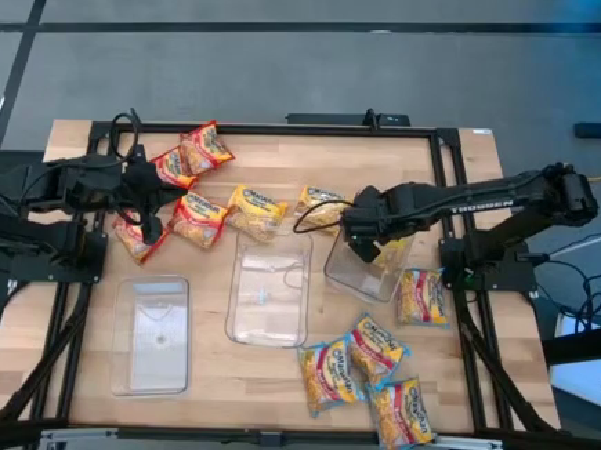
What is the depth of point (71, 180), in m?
0.666
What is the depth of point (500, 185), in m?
0.676
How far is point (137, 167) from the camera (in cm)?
72.3
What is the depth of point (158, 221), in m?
0.745
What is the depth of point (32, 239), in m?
0.872
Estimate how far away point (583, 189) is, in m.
0.675
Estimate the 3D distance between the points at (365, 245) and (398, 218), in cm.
18.7
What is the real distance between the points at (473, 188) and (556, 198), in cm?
13.4
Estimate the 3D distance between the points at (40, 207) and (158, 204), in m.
0.184
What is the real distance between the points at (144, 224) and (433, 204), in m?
0.478
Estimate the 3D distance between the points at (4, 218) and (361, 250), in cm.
70.0
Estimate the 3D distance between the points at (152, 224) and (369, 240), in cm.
42.9
